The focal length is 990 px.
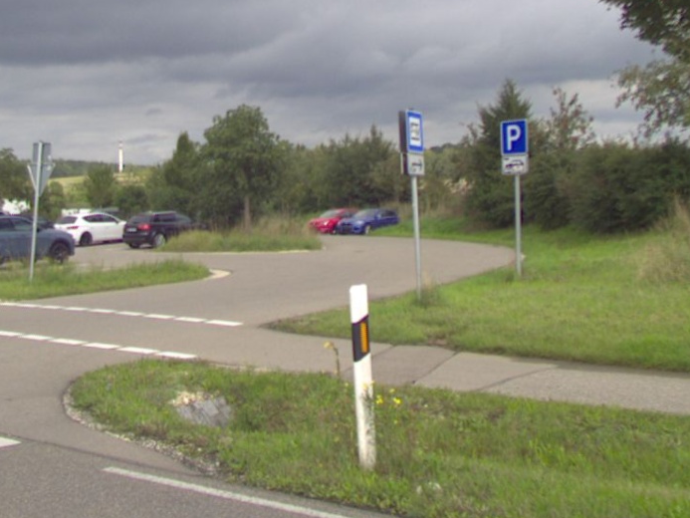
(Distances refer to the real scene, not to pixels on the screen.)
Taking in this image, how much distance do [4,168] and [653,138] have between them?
37251mm

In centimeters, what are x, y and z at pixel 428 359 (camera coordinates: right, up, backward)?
(92, -113, -1189)

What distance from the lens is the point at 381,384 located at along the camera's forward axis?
1013cm

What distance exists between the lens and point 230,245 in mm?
37492

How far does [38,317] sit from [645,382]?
10.1 metres

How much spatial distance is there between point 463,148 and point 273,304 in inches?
1251

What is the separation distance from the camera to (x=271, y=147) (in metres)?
37.6

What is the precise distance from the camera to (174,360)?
11.5 meters

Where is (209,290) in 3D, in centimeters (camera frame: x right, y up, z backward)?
(-297, -66, -2142)

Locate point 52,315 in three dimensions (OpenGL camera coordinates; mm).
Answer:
(-5131, -966, -16881)

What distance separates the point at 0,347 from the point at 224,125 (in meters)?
31.8

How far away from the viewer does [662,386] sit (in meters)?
10.3

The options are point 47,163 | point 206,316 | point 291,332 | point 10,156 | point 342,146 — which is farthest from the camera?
point 342,146

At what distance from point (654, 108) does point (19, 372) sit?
1936cm

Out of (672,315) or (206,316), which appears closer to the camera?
(672,315)

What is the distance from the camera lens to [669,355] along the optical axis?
11.4 metres

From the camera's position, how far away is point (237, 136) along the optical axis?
126 ft

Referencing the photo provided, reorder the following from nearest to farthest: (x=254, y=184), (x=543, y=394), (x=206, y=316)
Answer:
(x=543, y=394), (x=206, y=316), (x=254, y=184)

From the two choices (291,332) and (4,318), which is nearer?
(291,332)

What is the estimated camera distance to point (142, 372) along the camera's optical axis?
10288mm

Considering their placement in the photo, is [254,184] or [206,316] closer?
[206,316]

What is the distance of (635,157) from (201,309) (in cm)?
1623

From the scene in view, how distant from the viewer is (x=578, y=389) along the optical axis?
9.95 metres
